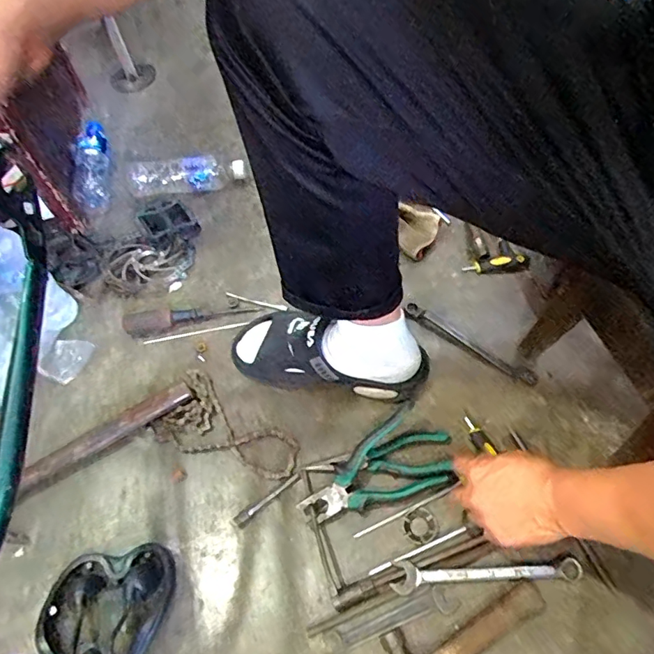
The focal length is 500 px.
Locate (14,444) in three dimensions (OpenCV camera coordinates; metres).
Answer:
(-0.215, 0.081, 0.343)

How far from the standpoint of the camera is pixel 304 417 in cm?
69.7

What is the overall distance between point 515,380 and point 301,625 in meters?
0.409

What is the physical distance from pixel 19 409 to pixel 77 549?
355 mm

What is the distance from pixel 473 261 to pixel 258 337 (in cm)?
38.0

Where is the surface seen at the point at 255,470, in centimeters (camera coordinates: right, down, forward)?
(-9.4, 18.9, 65.6)

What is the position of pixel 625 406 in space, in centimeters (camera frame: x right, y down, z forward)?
(40.7, 10.9, 67.9)

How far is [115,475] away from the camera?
2.174 ft

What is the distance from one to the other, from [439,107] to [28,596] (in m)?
0.686

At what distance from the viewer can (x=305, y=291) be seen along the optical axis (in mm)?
553

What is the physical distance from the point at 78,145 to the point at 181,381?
0.538 meters

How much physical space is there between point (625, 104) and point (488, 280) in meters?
0.472

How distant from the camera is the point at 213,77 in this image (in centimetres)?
120.2

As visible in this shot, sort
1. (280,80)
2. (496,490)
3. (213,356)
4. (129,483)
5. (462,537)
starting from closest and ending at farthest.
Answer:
(280,80) < (496,490) < (462,537) < (129,483) < (213,356)

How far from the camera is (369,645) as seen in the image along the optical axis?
0.542m

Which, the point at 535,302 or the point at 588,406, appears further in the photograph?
the point at 535,302

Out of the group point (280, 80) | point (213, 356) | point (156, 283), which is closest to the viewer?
point (280, 80)

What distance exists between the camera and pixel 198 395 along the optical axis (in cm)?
70.8

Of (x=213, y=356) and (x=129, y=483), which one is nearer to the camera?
(x=129, y=483)

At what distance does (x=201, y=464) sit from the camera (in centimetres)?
66.3

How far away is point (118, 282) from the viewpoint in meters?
0.822

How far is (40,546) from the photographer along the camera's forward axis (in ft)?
2.026

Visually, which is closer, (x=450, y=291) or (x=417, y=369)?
(x=417, y=369)
